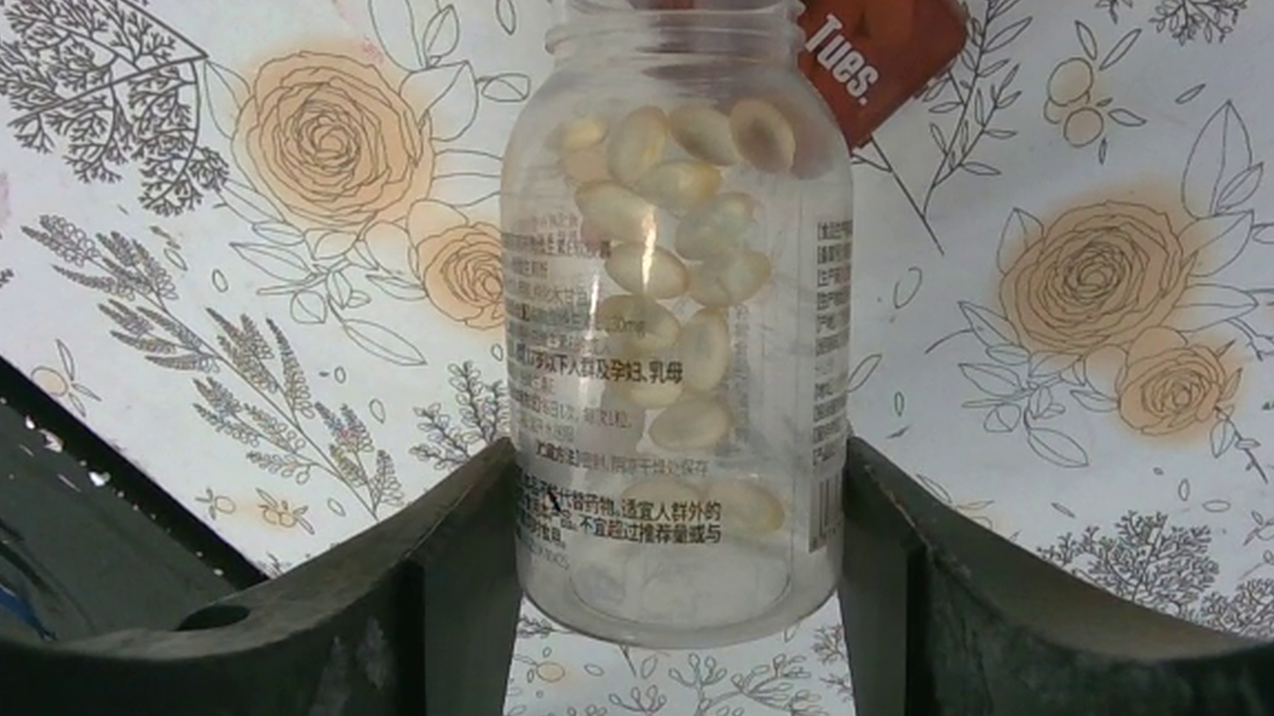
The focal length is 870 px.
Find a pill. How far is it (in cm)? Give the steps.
Pixel: (648, 271)
Edges: (607, 262), (687, 280)
Span in pixels = sqrt((687 - 607)^2 + (280 - 262)^2) = 82 px
True span ≈ 1.0 cm
Depth = focal length * true span / span in pixels = 870 * 1.0 / 82 = 10.6 cm
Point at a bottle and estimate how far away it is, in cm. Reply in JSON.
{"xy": [679, 178], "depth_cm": 10.6}
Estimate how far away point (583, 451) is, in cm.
11.2
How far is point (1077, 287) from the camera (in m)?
0.201
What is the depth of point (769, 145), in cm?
10.9
